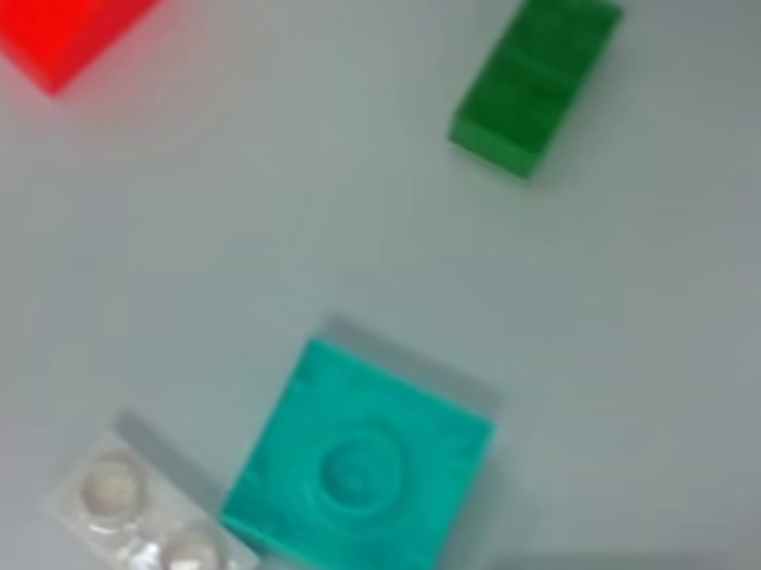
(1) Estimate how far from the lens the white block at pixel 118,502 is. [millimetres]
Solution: Approx. 230 mm
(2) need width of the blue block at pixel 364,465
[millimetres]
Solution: Approx. 33 mm
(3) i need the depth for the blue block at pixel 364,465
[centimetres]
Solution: Approx. 22.4 cm
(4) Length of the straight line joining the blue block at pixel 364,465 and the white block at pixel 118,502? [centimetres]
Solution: Approx. 4.0 cm
